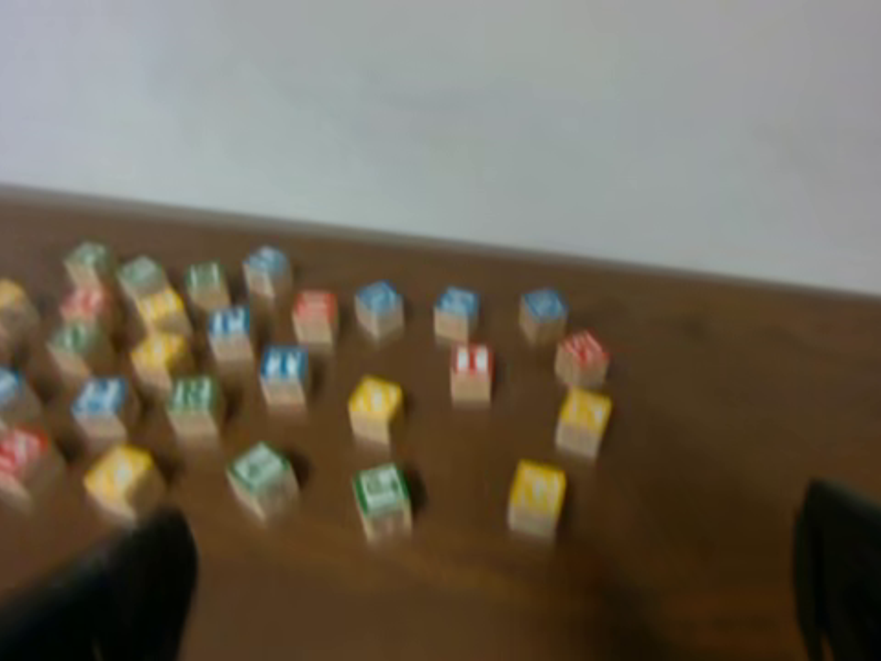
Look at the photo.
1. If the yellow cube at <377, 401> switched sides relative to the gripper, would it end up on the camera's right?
yes
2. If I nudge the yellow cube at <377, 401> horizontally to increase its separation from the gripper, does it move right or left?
left
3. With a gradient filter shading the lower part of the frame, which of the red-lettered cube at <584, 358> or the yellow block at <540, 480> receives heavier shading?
the yellow block
